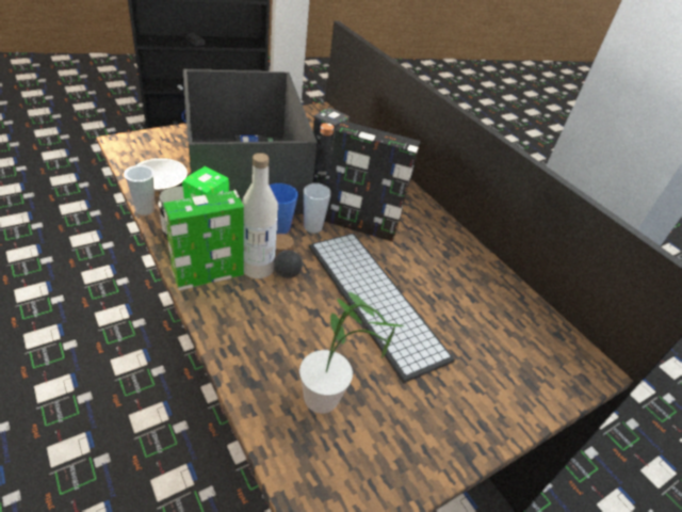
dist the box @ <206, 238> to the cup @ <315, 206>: 0.3 m
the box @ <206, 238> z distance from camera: 1.1 m
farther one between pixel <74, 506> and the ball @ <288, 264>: pixel <74, 506>
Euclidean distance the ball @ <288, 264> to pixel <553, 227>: 0.6 m
